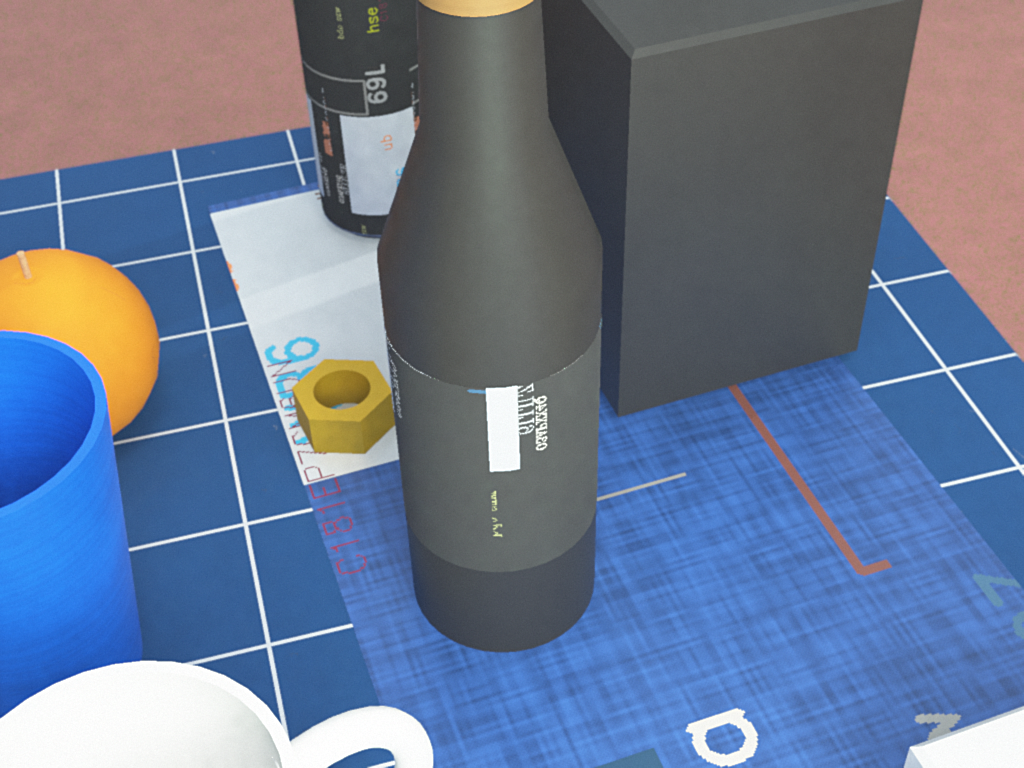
Tell me how far into the scene the nut located at (348,422) sits, measured from the camera.
1) 202.3 cm
2) 50.6 cm
3) 127.4 cm
4) 80.3 cm
=> 2)
how far between pixel (586,554) and the nut located at (348,422)
1) 11.0 cm
2) 6.2 cm
=> 1)
Estimate how far pixel (410,194) lies from pixel (725,213) in the physical scene.
1) 5.3 cm
2) 26.8 cm
3) 9.1 cm
4) 15.6 cm
=> 4)
